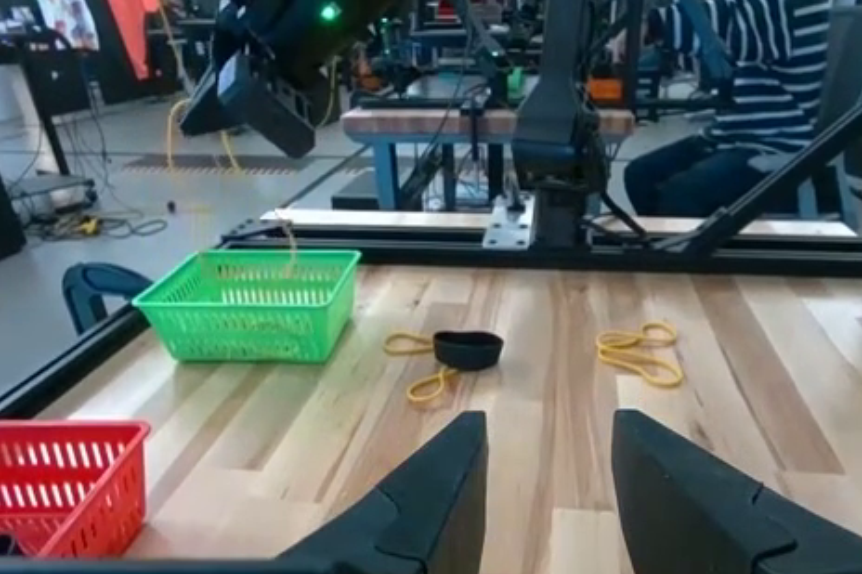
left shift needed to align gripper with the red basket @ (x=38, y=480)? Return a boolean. true
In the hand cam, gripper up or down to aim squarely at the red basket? Needs to go down.
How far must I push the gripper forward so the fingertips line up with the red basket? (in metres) Close to 0.180 m.
